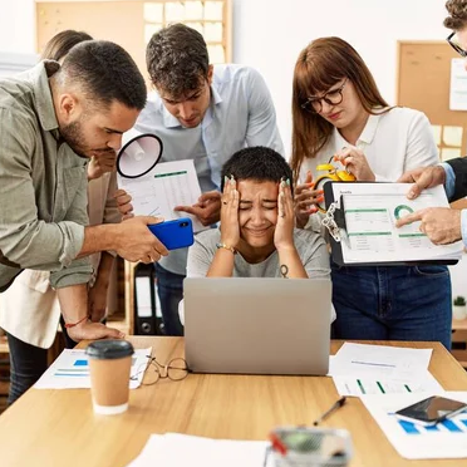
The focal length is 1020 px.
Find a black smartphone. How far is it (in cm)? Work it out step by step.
Location: (432, 409)
Endpoints: (397, 414), (466, 406)
Size in the image = √((466 - 397)² + (414 - 406)²) = 69 px
Real size ≈ 12.4 cm
Depth = focal length × real size / size in the image = 1020 × 12.4 / 69 = 183.3 cm
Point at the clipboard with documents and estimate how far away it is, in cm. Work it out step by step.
Location: (378, 227)
Endpoints: (327, 211), (461, 246)
Size in the image = √((461 - 327)² + (246 - 211)²) = 138 px
Real size ≈ 30.0 cm
Depth = focal length × real size / size in the image = 1020 × 30.0 / 138 = 221.7 cm
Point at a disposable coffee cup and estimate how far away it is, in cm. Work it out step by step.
Location: (109, 374)
Endpoints: (109, 339), (109, 413)
Size in the image = 413 - 339 = 74 px
Real size ≈ 13.2 cm
Depth = focal length × real size / size in the image = 1020 × 13.2 / 74 = 181.9 cm
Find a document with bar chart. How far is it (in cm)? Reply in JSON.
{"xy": [455, 429], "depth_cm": 175.0}
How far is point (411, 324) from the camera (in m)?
2.45
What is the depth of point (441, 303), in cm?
247.7
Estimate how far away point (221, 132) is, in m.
2.71
